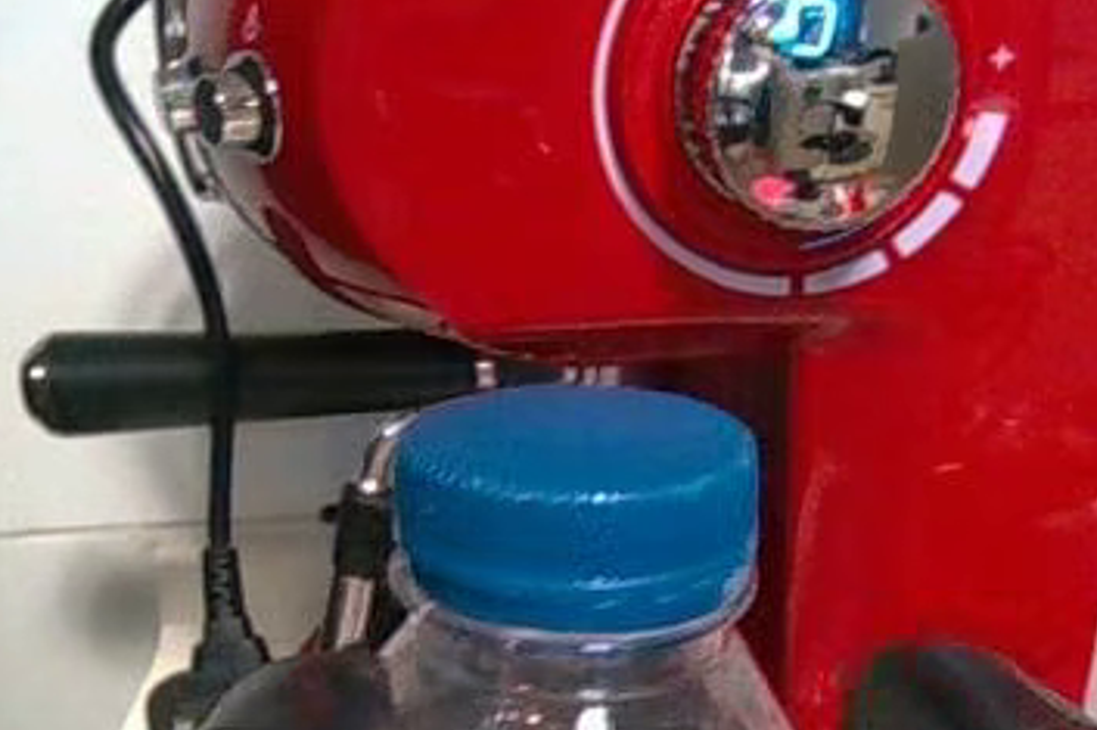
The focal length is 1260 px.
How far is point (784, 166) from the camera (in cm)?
21.0
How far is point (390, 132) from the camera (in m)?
0.219
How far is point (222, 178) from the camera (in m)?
0.250
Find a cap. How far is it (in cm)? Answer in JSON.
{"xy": [579, 501], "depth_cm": 9.4}
